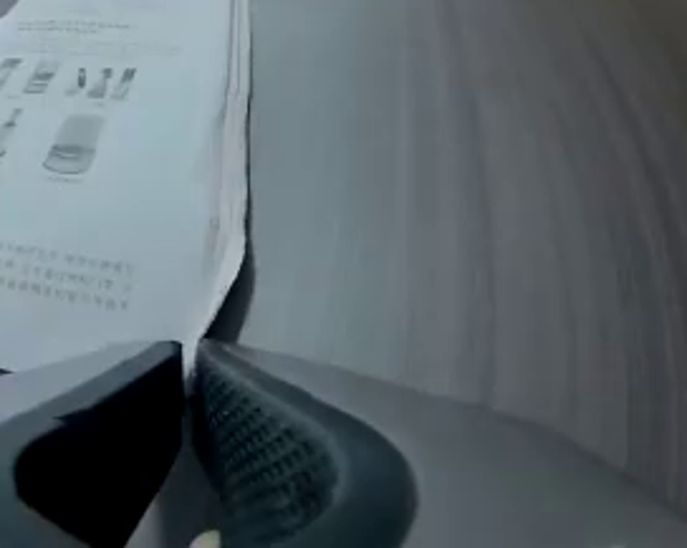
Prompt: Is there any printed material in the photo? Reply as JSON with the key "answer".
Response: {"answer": "yes"}

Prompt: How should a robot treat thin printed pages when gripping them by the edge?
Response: Grip gently, avoid tearing or creasing

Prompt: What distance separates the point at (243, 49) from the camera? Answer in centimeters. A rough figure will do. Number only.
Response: 18

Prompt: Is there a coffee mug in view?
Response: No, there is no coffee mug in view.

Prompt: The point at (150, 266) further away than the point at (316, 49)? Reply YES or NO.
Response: NO

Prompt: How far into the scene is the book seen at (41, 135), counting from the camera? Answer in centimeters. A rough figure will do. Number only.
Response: 13

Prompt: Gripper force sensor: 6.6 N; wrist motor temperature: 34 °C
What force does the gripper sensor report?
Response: The gripper force sensor reports 6.6 N.

